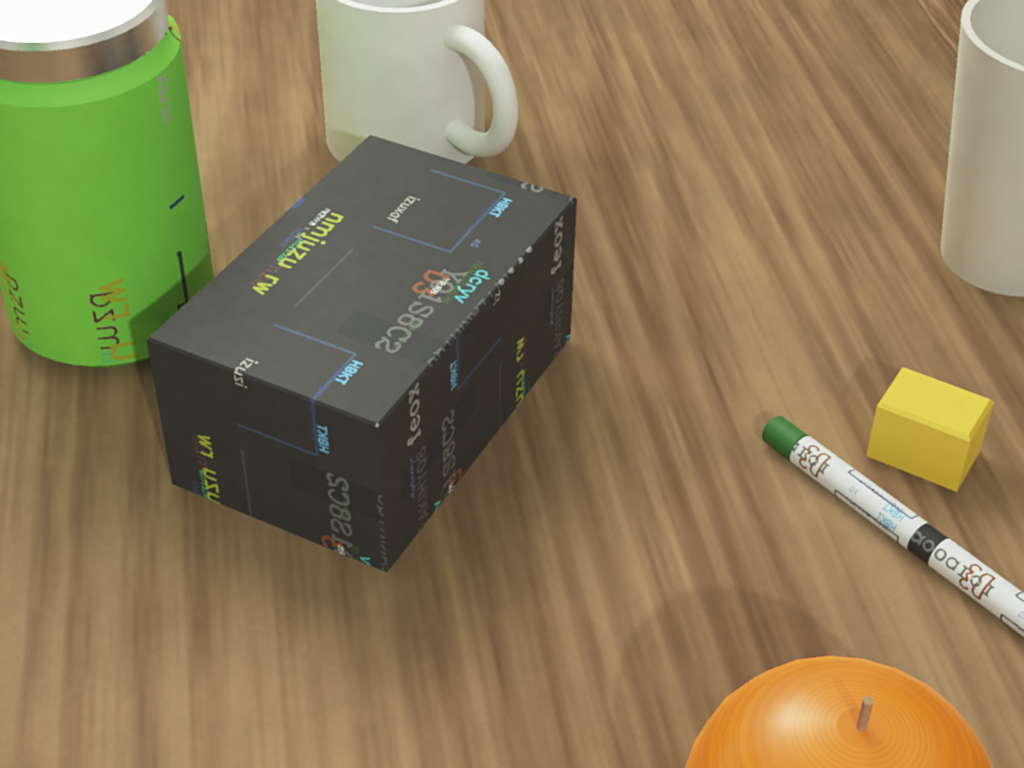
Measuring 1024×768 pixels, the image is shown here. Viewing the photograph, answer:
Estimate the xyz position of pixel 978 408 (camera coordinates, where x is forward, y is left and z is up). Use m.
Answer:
(0.535, -0.153, -0.008)

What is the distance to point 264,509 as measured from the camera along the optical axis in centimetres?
52.2

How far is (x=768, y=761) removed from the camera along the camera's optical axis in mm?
379

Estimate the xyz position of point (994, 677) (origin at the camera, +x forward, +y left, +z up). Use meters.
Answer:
(0.483, -0.143, -0.087)

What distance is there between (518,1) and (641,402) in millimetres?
294

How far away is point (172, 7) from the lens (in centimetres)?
78.2

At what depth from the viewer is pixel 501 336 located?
1.753 feet

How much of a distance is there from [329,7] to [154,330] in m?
0.15

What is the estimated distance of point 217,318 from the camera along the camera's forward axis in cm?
50.5

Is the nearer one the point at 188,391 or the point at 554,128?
the point at 188,391

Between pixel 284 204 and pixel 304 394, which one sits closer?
pixel 304 394

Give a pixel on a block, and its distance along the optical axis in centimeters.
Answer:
(929, 428), 53.0 centimeters

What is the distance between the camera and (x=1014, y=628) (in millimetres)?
493

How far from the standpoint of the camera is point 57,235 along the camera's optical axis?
21.18 inches

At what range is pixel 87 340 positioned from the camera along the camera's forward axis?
56.8cm

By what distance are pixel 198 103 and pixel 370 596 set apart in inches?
11.84

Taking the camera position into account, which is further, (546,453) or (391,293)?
(546,453)

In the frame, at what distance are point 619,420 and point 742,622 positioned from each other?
0.317 feet
